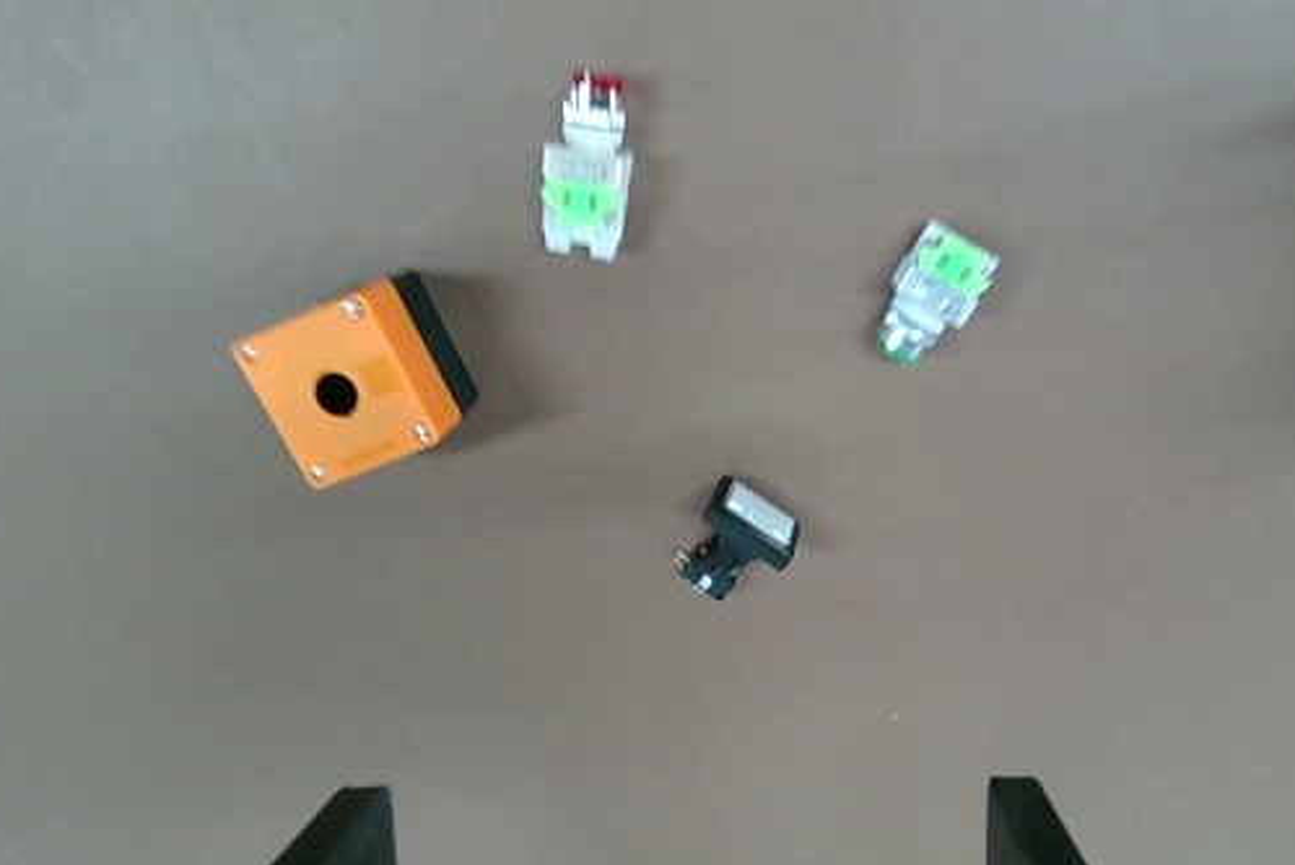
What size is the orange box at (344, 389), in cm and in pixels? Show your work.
Actual span ~ 9.0 cm
Endpoints: (273, 420), (451, 343)
Span in the image = sqrt((451 - 273)**2 + (420 - 343)**2) = 194 px
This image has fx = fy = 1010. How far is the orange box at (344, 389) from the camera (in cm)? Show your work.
Depth = focal length * actual span / span in the image = 1010 * 9.0 / 194 = 46.9 cm
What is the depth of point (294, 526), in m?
0.56
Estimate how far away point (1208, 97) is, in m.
0.46
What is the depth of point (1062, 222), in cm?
48.3
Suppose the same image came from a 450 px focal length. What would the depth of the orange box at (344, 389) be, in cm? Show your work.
Depth = focal length * actual span / span in the image = 450 * 9.0 / 194 = 20.9 cm
